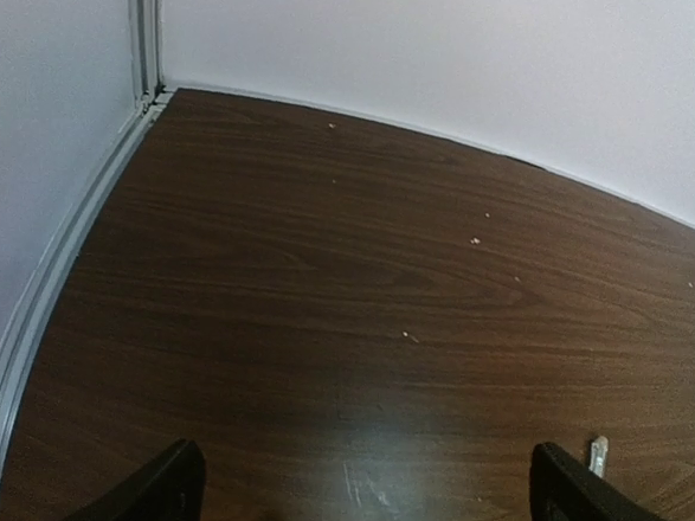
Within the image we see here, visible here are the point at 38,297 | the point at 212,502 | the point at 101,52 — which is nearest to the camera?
the point at 212,502

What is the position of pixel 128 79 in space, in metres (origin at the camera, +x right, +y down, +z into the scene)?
(-0.275, -0.224, 0.413)

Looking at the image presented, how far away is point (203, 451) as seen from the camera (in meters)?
0.222

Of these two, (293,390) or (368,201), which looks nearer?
(293,390)

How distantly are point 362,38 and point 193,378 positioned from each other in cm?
41.4

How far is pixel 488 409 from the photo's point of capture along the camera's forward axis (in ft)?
0.927

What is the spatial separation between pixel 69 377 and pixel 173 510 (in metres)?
0.211

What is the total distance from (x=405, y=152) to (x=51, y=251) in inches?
15.17

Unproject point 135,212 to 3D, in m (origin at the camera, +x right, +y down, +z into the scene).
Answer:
(-0.188, -0.042, 0.318)

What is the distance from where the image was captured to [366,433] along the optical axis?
253 mm

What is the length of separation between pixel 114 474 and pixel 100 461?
1.3 centimetres

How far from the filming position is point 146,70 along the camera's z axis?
0.435m

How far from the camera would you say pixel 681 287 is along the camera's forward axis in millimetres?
453

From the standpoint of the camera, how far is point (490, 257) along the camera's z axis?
383 mm

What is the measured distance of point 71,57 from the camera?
0.278 m

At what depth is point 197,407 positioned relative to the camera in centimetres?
23.7

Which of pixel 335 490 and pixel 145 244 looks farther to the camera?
pixel 145 244

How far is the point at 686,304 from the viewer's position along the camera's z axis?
0.431 metres

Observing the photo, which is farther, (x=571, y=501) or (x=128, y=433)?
(x=128, y=433)

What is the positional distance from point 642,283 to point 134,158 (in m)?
0.624

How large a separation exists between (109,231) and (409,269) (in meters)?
0.265

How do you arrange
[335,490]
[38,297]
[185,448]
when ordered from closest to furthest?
[185,448] < [335,490] < [38,297]

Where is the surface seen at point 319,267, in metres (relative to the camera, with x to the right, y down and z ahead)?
(-0.023, 0.005, 0.328)
